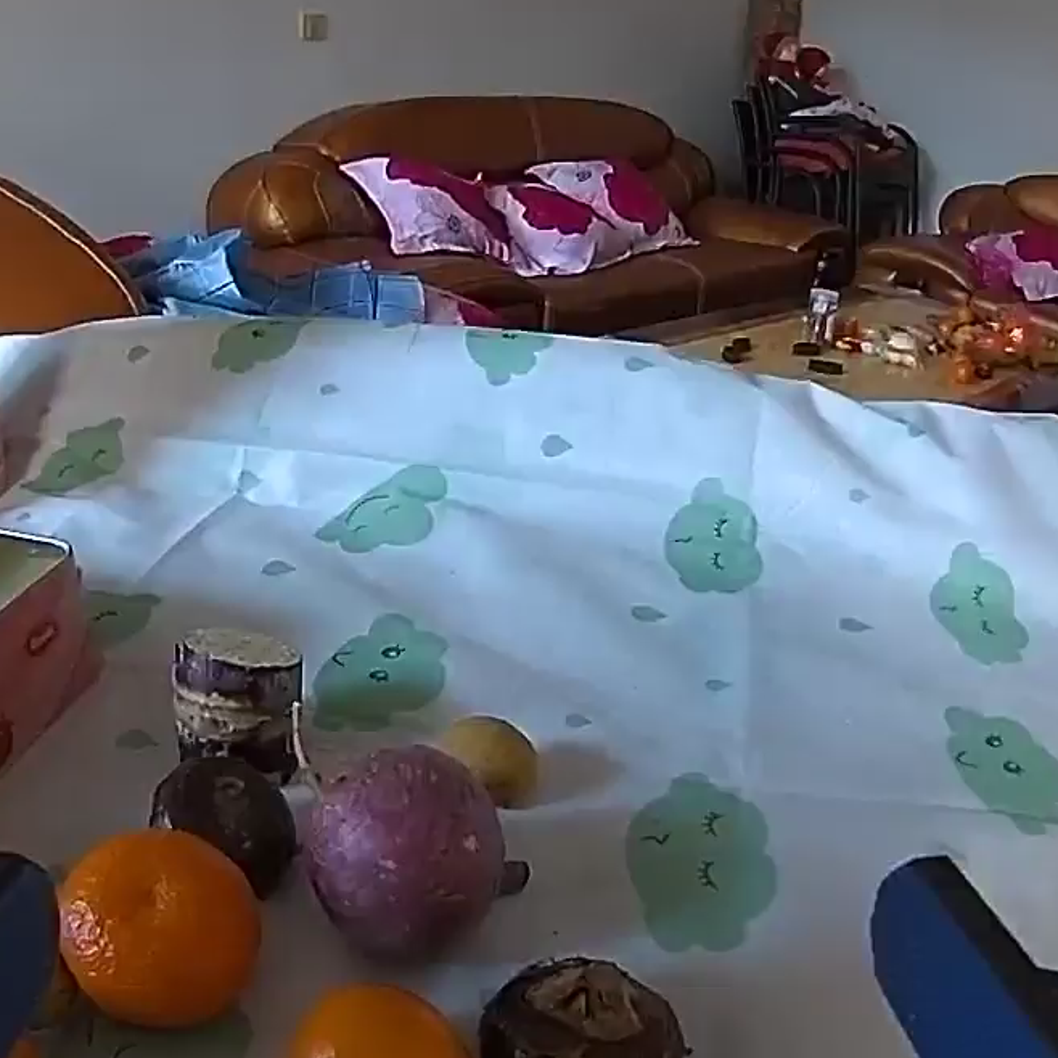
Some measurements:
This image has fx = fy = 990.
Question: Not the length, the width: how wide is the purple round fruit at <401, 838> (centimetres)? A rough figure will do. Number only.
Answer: 5

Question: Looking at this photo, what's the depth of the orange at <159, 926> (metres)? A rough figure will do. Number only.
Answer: 0.20

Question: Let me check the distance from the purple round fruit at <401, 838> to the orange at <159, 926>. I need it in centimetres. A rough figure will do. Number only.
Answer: 6

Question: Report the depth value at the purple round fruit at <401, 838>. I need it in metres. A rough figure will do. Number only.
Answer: 0.21

